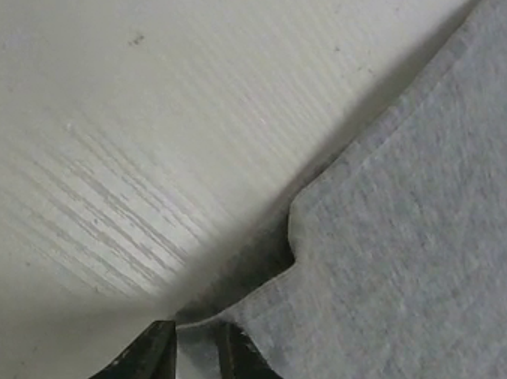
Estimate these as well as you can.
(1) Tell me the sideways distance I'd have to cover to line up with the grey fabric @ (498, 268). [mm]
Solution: right 119
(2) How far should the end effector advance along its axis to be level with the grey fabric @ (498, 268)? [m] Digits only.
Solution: 0.065
